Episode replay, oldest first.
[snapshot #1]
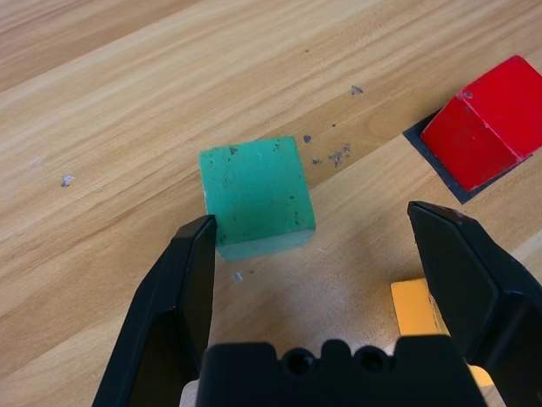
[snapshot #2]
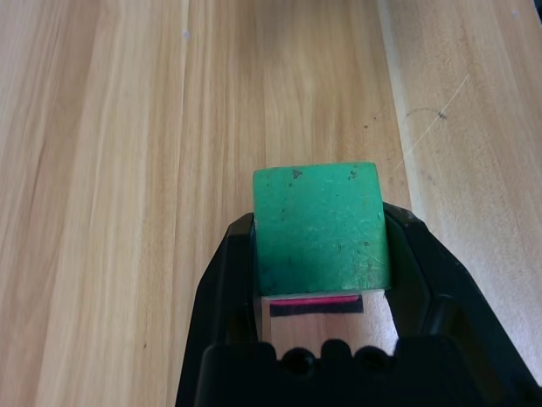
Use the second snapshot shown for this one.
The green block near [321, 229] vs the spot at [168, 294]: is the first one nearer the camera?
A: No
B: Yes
B
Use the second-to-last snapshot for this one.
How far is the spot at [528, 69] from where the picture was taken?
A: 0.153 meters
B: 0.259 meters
A
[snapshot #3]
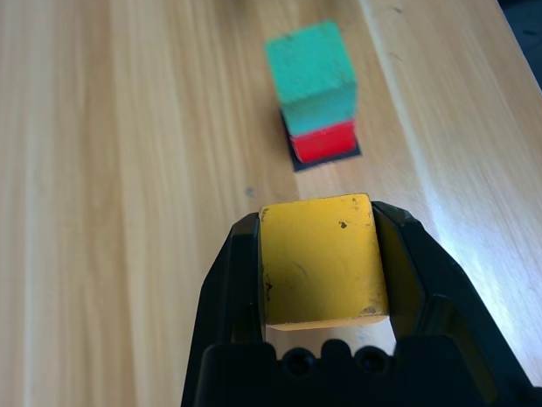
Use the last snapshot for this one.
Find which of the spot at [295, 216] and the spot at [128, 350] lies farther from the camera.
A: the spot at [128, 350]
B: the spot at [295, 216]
A
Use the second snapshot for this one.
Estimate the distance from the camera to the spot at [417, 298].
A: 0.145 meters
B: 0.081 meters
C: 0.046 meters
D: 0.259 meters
B
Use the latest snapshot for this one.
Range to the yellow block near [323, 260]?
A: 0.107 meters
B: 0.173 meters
A
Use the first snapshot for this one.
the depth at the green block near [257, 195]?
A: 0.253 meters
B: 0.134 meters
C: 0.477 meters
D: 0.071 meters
B
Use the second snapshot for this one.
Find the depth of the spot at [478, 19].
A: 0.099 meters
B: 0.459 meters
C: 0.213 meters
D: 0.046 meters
C
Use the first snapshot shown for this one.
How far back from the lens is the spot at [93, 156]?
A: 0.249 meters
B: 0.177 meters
B
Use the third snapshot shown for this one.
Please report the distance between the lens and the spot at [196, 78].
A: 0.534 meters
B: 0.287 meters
B
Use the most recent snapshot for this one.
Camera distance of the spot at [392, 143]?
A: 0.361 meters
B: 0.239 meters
B
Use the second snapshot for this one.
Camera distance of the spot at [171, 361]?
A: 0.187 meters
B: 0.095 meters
A
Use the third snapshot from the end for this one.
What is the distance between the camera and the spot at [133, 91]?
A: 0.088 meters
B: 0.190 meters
B
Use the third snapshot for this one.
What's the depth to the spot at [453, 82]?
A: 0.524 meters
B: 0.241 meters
B
